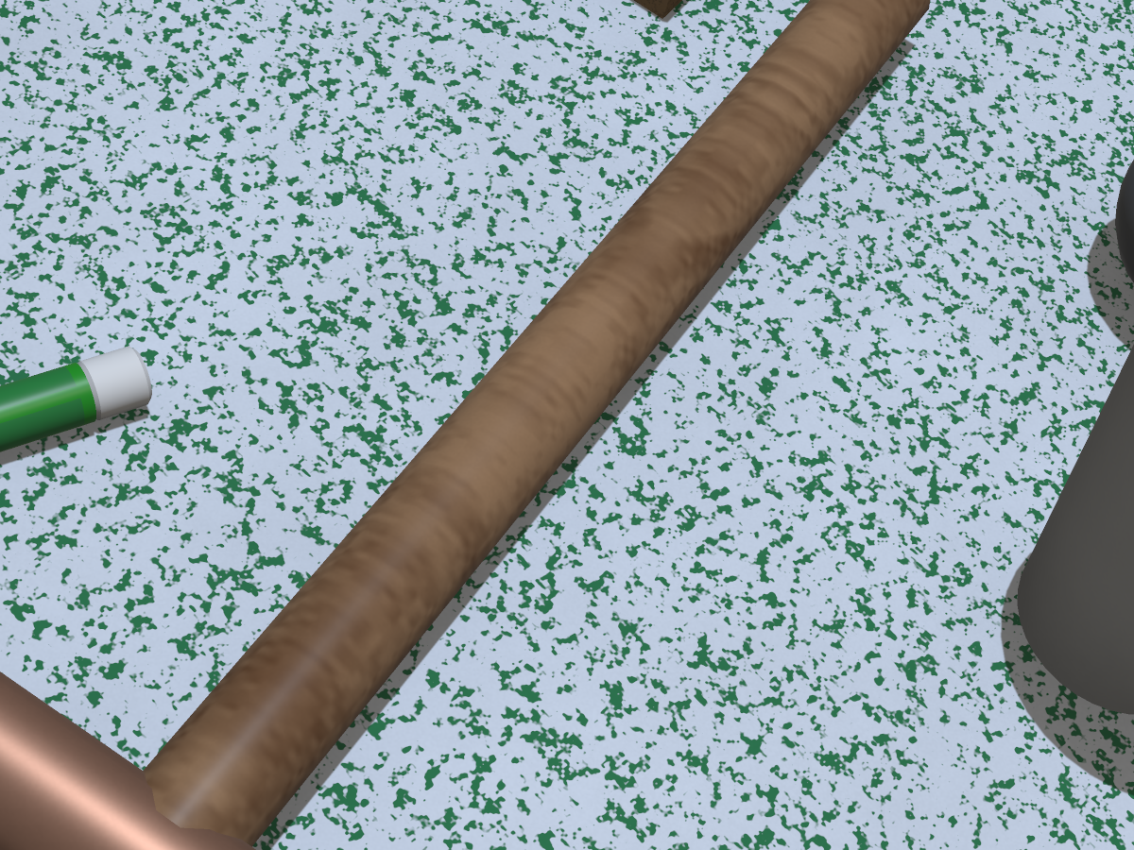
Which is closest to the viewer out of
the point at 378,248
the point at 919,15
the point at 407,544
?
the point at 407,544

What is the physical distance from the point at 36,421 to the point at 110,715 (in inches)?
2.54

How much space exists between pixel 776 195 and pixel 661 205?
1.42 inches

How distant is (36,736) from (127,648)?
4.5 centimetres

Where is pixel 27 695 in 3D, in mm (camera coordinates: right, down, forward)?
(-99, 50, 418)

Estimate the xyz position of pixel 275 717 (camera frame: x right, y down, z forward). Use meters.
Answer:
(-0.054, 0.054, 0.420)

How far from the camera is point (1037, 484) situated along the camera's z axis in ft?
1.69

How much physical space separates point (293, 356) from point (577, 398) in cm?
6.6

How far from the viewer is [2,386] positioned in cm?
46.5

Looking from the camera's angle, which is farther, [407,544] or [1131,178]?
[1131,178]

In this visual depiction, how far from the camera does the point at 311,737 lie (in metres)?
0.42

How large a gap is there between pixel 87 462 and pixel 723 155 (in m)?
0.16

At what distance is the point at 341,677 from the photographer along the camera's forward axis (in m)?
0.43

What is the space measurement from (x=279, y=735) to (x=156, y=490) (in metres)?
0.07

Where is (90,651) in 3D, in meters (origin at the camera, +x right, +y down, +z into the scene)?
(-0.094, 0.045, 0.448)

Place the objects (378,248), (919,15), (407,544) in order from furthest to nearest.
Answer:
(919,15)
(378,248)
(407,544)

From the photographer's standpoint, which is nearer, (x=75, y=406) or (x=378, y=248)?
(x=75, y=406)

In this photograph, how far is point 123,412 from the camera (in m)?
0.48

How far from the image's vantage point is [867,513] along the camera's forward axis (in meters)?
0.50

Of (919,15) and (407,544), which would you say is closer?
(407,544)

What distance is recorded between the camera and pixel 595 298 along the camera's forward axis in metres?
0.49

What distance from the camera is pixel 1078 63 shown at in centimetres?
59.6

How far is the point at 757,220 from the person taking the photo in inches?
20.70
